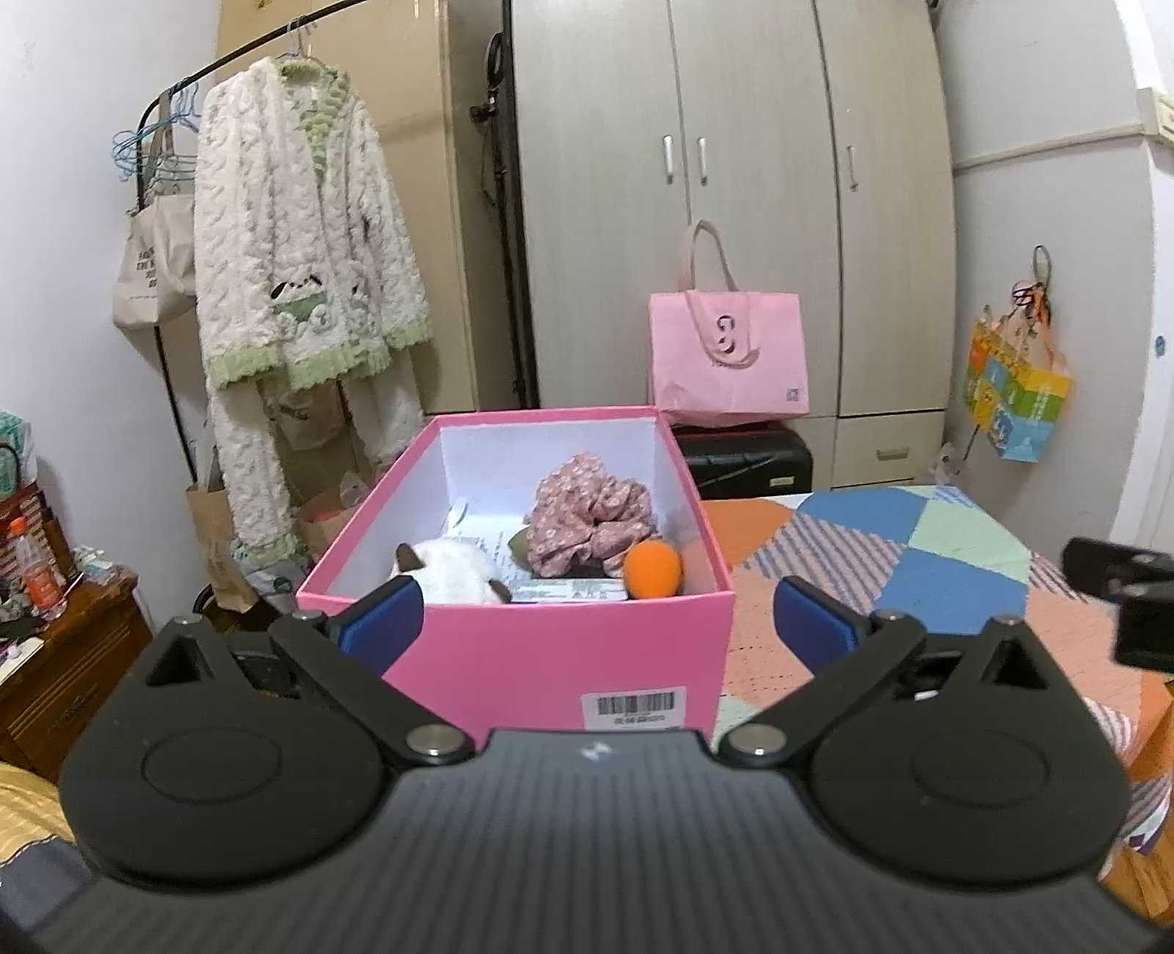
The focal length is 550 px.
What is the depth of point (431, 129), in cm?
106.2
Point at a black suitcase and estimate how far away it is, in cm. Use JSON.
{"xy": [747, 460], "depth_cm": 99.4}
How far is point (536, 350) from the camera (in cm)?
114.5
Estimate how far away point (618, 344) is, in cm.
113.8
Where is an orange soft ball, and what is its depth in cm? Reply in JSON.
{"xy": [651, 570], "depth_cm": 35.2}
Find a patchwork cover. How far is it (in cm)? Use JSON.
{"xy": [919, 556], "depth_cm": 40.3}
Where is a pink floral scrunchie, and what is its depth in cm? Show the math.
Pixel: (590, 520)
Edges: (528, 517), (653, 512)
Size in pixels = √((653 − 528)² + (517 − 512)²) = 125 px
True size ≈ 9.4 cm
Distance from the camera = focal length × true size / size in pixels = 550 × 9.4 / 125 = 41.4 cm
